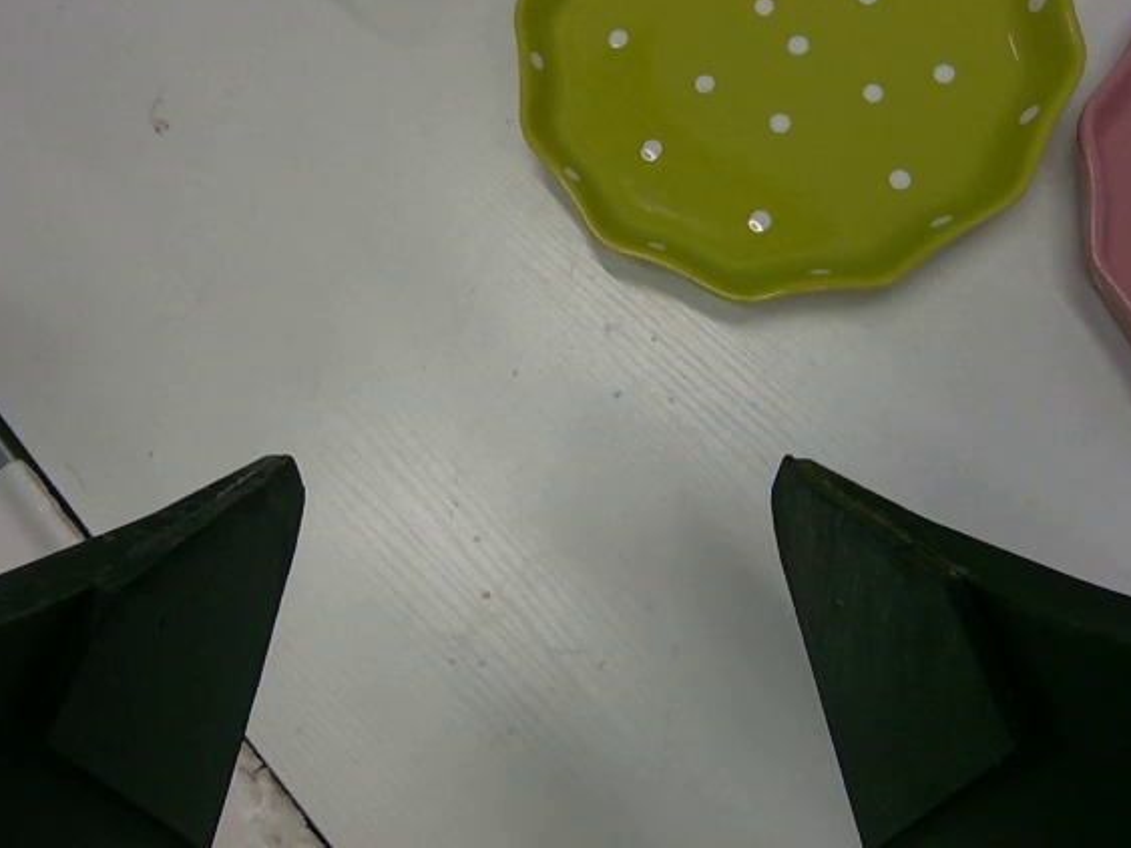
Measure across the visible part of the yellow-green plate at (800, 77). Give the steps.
Actual size ≈ 18.6 cm
Edge pixels: (521, 92), (1071, 92)
Size in pixels = 1071 - 521 = 550 px
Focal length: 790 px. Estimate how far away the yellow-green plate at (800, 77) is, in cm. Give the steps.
Depth = focal length * actual size / size in pixels = 790 * 18.6 / 550 = 26.7 cm
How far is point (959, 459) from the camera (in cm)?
26.8
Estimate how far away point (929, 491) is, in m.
0.27
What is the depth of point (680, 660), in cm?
27.5
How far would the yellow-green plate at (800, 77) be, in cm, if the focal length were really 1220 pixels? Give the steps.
Depth = focal length * actual size / size in pixels = 1220 * 18.6 / 550 = 41.3 cm
